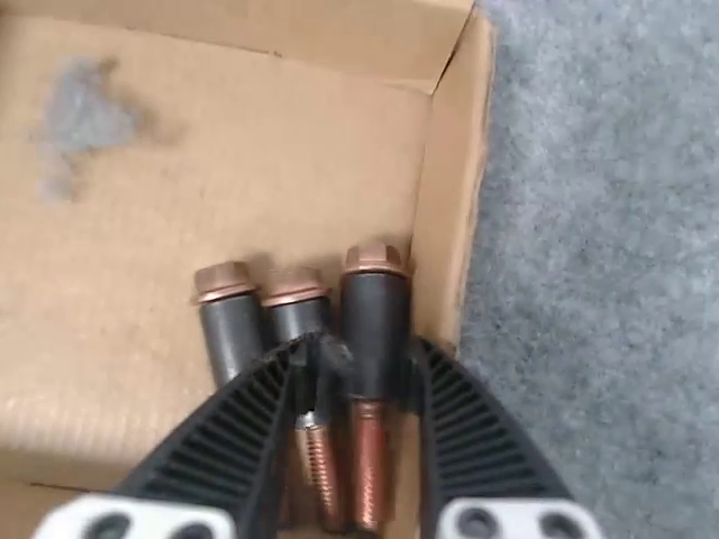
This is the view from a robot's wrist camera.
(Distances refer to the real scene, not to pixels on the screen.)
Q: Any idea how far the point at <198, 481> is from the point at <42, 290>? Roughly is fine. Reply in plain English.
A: Best guess: 4 inches.
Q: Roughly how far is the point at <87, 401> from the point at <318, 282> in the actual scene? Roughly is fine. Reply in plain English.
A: 3 inches or so.
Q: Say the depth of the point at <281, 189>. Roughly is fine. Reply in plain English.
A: I'd estimate 6 inches.
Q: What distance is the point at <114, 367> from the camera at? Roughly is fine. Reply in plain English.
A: Maybe 6 inches.
